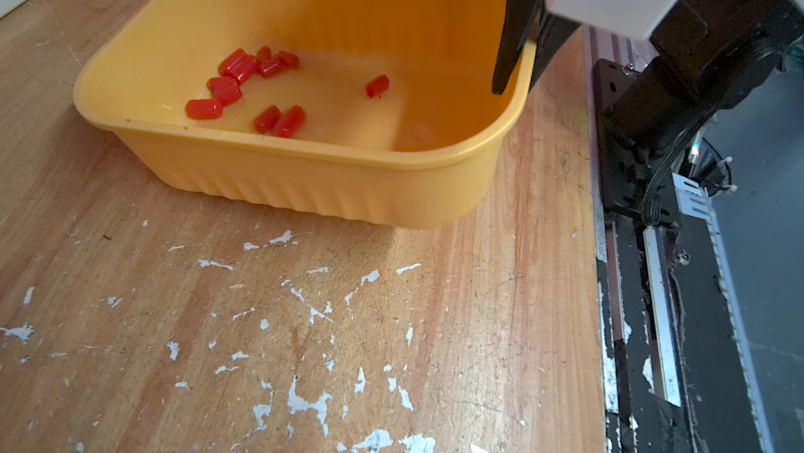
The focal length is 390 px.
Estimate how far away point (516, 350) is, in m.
0.266
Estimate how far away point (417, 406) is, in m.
0.236
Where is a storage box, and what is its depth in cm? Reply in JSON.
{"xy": [394, 159], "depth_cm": 17.8}
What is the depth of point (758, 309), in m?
0.329
